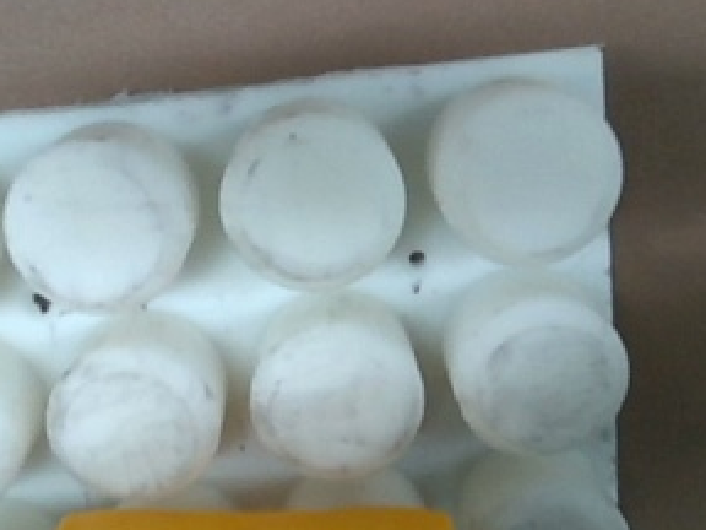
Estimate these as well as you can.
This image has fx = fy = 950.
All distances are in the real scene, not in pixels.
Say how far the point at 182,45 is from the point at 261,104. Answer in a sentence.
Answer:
I'd say 1.9 cm.
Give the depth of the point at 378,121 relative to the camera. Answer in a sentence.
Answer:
It's 14.2 cm away.
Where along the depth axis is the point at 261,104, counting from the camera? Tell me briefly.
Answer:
Approximately 14.1 cm.
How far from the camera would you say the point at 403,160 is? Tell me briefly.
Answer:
About 14.3 cm.
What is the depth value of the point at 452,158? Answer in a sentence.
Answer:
It's roughly 13.3 cm from the lens.
